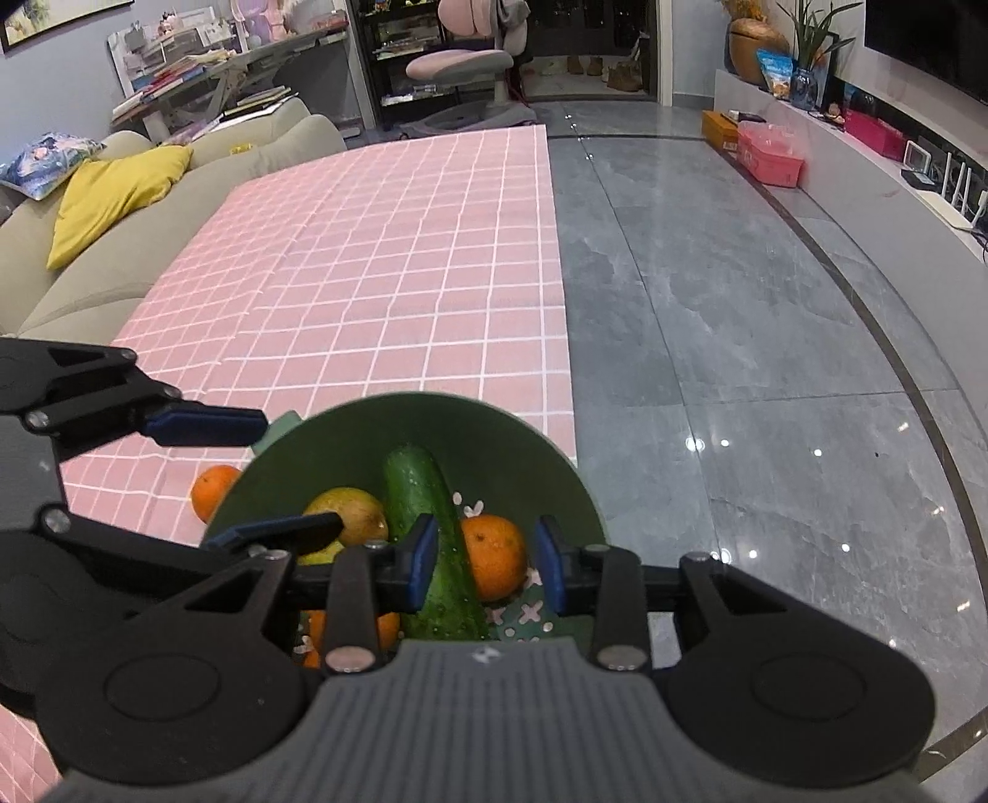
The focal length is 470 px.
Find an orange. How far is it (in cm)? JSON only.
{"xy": [495, 545], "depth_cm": 22.9}
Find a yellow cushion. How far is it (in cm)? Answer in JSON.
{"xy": [142, 182], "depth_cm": 87.7}
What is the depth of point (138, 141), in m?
1.119
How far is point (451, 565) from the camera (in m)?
0.198
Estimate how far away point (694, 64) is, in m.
1.882
